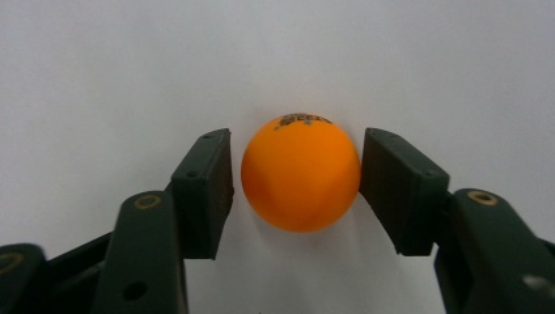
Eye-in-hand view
ok so pixel (x=110, y=199) and pixel (x=415, y=175), which one is further away from the camera in this shot Answer: Pixel (x=110, y=199).
How far does the camera sit from the white counter @ (x=98, y=79) in inches? Answer: 4.9 inches.
What's nearer the camera in this picture, pixel (x=300, y=144) or pixel (x=431, y=271)? Answer: Pixel (x=300, y=144).
Has pixel (x=142, y=276) got more than 4.3 inches of space between it and the camera? Answer: No.
If I'm looking through this camera, how far away is pixel (x=234, y=55) in inches? Answer: 4.8 inches.
how far between pixel (x=308, y=32) and the white counter @ (x=98, y=79)
Give it in inches. Answer: 3.7 inches.
If I drew a straight line from pixel (x=110, y=199) to pixel (x=234, y=55), how long would it be in inches? Answer: 3.2 inches.
